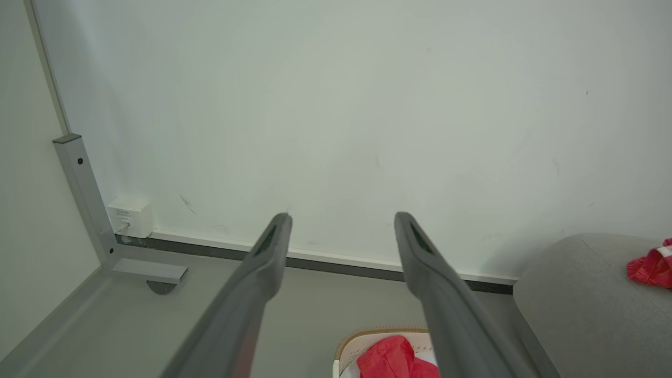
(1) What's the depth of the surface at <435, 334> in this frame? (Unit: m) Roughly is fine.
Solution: 0.07 m
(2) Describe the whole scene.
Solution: Two grey gripper fingers reach into view in front of a pale wall and a grey floor. A container with red and white items sits between them, and a rounded grey upholstered piece with something red and white on it is at the right. On the left are a pale panel with a grey metal support and a small white box near the base of the wall.
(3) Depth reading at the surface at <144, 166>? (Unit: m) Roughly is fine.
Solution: 0.63 m
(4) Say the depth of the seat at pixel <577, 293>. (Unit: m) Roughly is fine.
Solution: 0.49 m
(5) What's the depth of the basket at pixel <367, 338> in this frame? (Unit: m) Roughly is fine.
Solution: 0.48 m
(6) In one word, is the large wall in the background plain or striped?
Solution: Plain
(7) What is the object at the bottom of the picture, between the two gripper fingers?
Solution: It is a light-coloured basket with a tan rim, holding red and white material.
